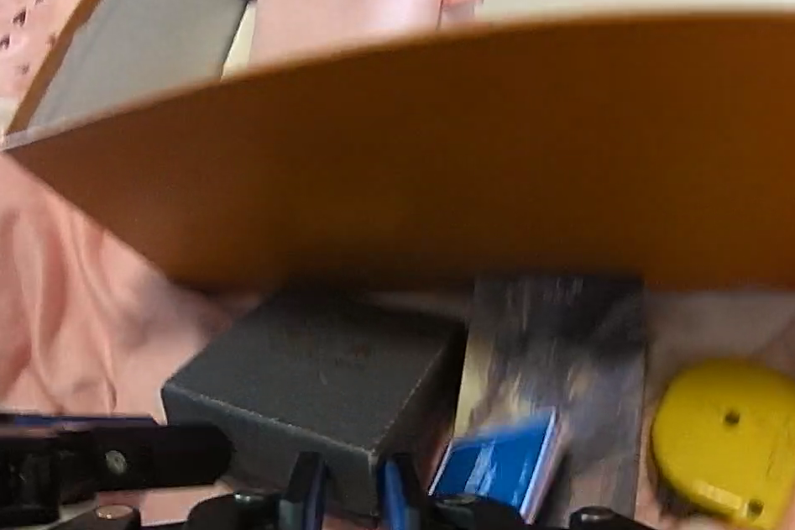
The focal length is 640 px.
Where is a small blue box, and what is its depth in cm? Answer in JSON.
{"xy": [497, 454], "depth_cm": 17.2}
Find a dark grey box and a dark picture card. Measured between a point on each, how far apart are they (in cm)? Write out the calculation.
Dark grey box: pixel (317, 384), depth ≈ 18.2 cm
Dark picture card: pixel (551, 359), depth ≈ 18.5 cm
Difference across the image ≈ 7.0 cm
Depth difference = 18.5 − 18.2 = 0.3 cm
Total distance = √(difference across the image² + depth difference²) = √(7.0² + 0.3²) = 7.0 cm
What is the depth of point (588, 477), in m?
0.17
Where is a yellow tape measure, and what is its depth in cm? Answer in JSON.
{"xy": [733, 438], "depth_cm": 16.0}
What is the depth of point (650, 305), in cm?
19.7
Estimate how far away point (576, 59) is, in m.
0.11
